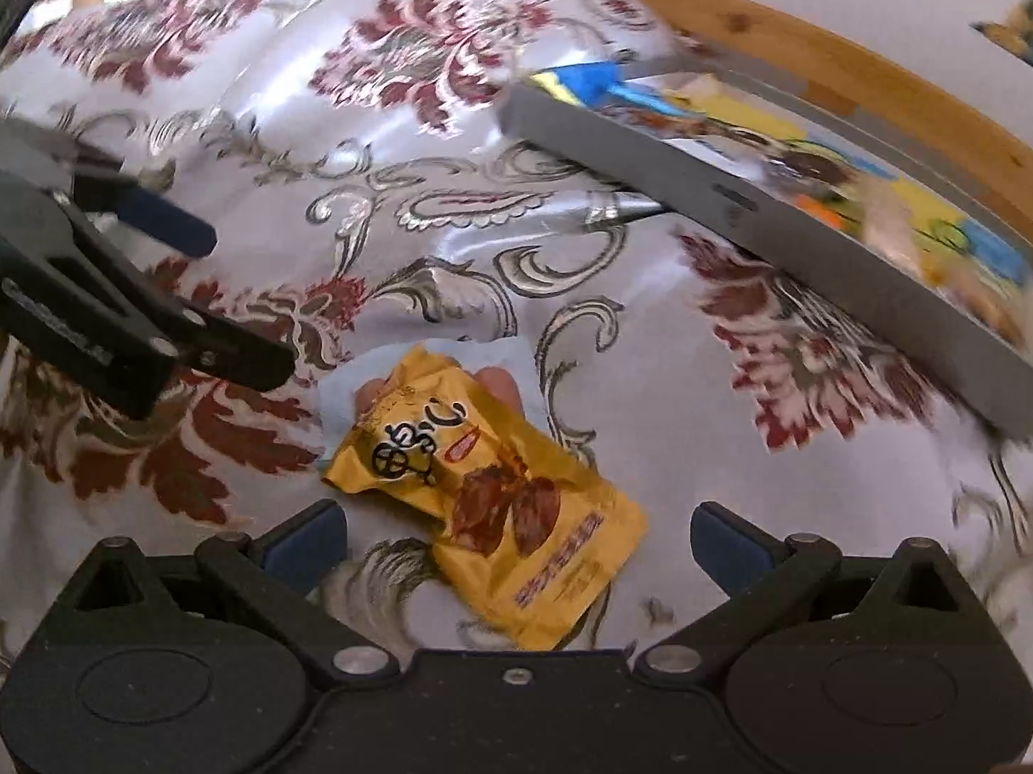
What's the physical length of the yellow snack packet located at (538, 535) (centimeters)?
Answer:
9.5
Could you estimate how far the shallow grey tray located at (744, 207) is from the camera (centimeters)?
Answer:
22.8
